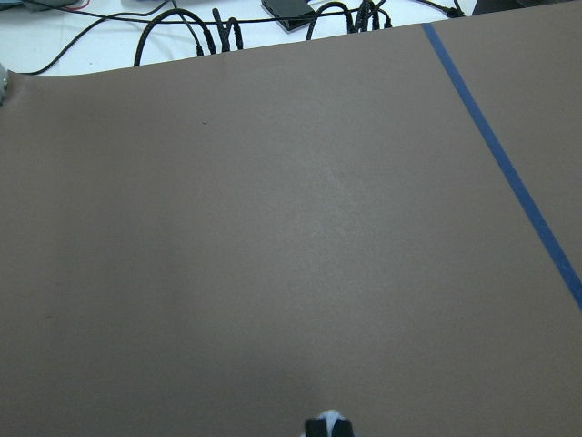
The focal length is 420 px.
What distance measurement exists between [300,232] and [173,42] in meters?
0.39

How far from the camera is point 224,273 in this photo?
271 millimetres

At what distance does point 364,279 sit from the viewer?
0.878ft

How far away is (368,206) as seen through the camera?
296mm

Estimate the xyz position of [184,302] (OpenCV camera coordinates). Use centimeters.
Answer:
(-6.7, 5.3, 26.1)

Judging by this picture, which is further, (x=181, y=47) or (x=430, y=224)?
(x=181, y=47)

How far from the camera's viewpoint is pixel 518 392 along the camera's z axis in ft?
0.77

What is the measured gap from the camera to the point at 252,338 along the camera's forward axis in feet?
0.82

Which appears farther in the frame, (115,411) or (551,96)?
(551,96)

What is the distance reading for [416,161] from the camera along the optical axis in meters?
0.32

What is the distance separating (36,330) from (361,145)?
9.88 inches

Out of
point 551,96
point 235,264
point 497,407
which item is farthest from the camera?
point 551,96

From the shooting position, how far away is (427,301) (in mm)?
260

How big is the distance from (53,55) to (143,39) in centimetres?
22.0

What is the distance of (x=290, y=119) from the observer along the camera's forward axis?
0.34 meters

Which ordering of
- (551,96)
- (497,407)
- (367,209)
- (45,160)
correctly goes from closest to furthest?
(497,407)
(367,209)
(45,160)
(551,96)

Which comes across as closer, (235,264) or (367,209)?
(235,264)

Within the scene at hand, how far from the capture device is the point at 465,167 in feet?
1.02

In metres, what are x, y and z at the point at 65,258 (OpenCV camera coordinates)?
(-0.149, 0.027, 0.276)

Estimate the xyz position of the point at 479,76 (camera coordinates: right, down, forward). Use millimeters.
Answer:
(161, -120, 360)

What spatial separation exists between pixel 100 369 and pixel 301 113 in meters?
0.23

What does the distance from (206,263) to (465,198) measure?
0.607 ft

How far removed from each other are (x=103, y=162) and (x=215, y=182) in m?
0.09
